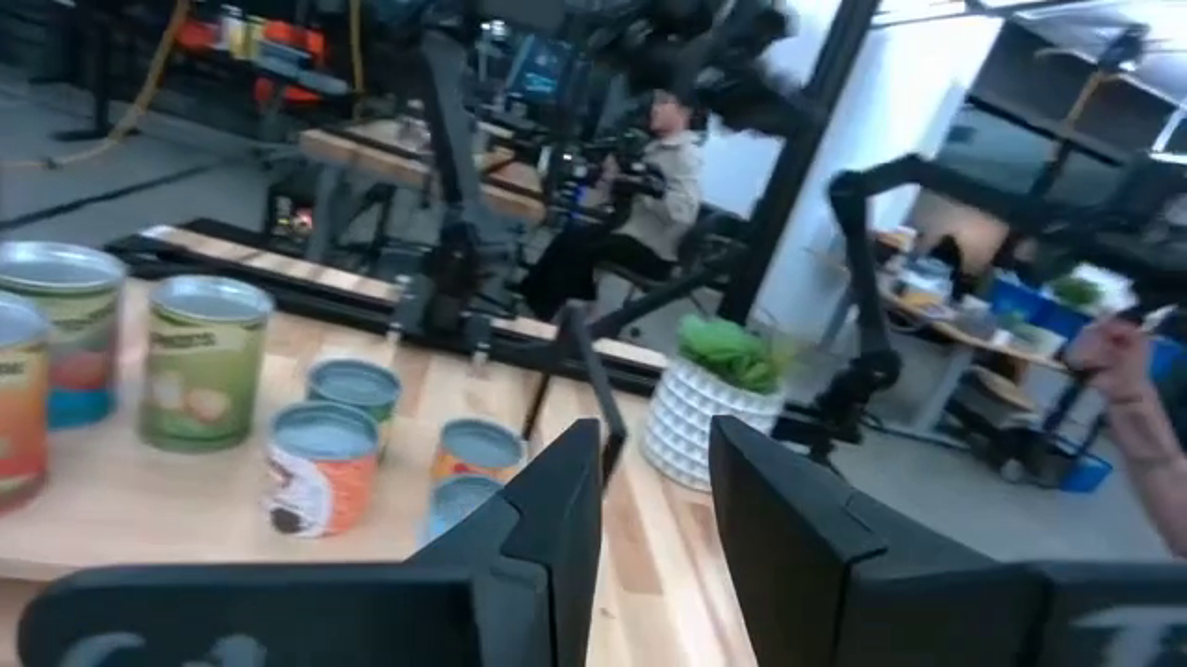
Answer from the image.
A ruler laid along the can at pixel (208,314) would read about 0.113 m.
